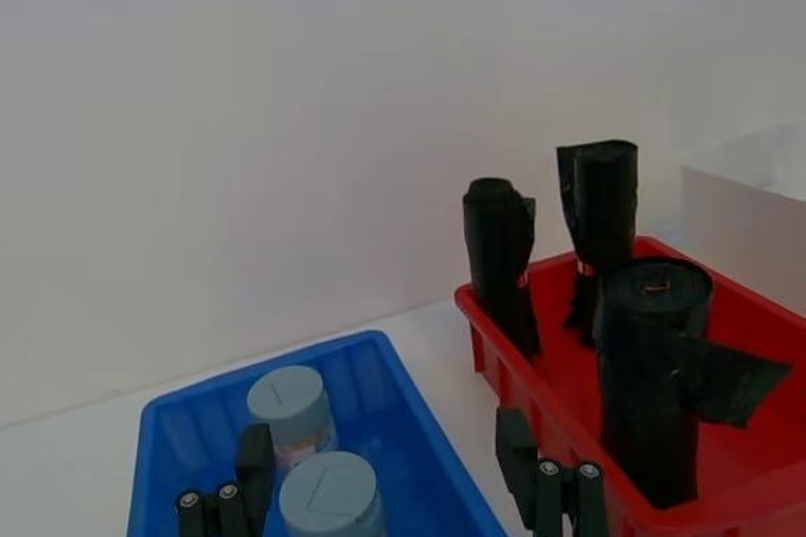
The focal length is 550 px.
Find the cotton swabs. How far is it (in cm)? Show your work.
Location: (328, 501)
Endpoints: (283, 516), (379, 491)
Span in pixels = √((379 − 283)² + (516 − 491)²) = 99 px
Physical span ≈ 4.7 cm
Distance = focal length × physical span ÷ span in pixels = 550 × 4.7 ÷ 99 = 26.1 cm
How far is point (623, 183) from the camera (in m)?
0.39
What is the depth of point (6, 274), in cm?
44.0
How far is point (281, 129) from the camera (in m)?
0.45
